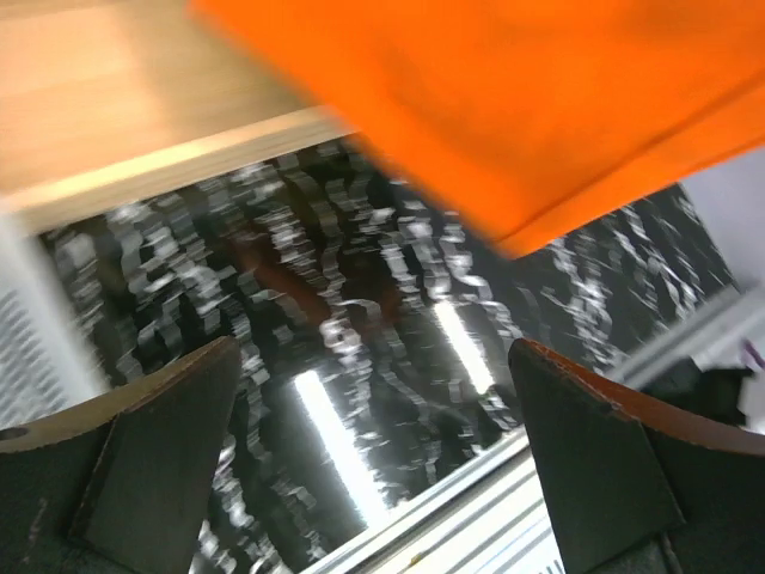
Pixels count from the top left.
After a 7.3cm push forward along its pointing axis, is the end effector still shy of the orange cloth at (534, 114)? Yes or no?
yes

If the gripper were to line up with the orange cloth, would it shift left or right?
right

